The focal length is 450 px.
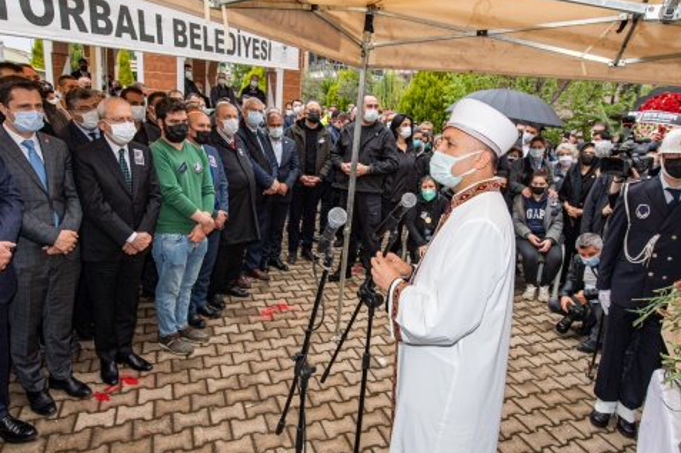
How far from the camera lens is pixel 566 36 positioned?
3882 mm

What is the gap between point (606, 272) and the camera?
397 centimetres

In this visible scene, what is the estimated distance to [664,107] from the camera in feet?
33.7

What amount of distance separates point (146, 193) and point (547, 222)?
5558 millimetres

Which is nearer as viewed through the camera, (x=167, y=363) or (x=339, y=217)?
(x=339, y=217)

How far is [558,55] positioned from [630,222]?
1.66 metres

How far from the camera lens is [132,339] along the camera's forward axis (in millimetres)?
4313

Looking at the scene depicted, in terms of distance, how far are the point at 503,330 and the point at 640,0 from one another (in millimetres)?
2800

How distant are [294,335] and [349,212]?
63.4 inches

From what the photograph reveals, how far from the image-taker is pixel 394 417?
2374 millimetres

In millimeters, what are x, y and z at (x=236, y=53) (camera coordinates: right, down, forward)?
(-923, -1532, 4013)

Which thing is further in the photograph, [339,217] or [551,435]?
[551,435]

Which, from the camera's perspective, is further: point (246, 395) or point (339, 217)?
point (246, 395)

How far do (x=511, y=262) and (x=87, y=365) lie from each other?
3925 millimetres

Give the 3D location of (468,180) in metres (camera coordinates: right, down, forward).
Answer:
(0.65, -0.23, 2.30)

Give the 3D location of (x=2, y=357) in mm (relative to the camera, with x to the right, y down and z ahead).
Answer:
(-2327, 903, 3128)

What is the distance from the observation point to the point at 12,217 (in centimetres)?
292

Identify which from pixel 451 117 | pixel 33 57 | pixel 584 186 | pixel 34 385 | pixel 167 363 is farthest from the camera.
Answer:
pixel 33 57

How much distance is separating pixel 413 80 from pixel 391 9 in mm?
18909

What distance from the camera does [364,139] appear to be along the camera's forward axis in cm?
654

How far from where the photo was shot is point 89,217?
3.57 metres

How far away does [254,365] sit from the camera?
442cm

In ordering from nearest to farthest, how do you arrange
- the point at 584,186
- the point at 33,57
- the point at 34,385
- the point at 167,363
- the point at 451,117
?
the point at 451,117 < the point at 34,385 < the point at 167,363 < the point at 584,186 < the point at 33,57
